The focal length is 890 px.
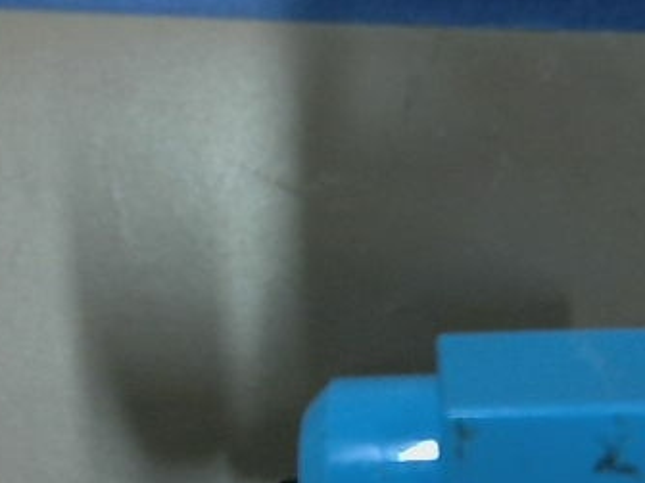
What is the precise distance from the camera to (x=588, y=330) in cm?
13.7

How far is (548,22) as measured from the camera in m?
0.14

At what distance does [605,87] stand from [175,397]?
0.09m

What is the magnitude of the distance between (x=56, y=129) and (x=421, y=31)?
6.0 centimetres

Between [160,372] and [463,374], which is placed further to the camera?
[160,372]

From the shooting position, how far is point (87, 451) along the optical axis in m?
0.16

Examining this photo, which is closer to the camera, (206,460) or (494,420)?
(494,420)

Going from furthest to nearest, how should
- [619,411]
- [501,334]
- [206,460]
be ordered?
[206,460] > [501,334] > [619,411]

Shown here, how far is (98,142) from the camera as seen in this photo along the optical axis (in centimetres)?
14.7

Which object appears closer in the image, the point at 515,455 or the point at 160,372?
the point at 515,455

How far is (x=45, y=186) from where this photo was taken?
0.15 meters

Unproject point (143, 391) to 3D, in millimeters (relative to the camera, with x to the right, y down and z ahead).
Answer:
(-30, 25, 157)

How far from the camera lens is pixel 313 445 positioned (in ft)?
0.41

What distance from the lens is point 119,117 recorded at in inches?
5.77

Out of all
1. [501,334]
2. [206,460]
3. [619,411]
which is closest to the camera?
[619,411]

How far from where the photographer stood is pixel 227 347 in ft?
0.51

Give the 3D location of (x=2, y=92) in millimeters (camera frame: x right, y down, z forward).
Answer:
(-50, -24, 146)

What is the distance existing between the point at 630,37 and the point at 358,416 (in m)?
0.07

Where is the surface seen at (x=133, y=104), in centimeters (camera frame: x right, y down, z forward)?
(-3.0, -2.2, 14.6)

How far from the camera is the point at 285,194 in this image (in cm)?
14.8

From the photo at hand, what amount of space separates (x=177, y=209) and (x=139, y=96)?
0.02 metres

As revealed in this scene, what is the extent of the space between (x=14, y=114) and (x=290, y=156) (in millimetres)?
44

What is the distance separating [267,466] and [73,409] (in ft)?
0.11
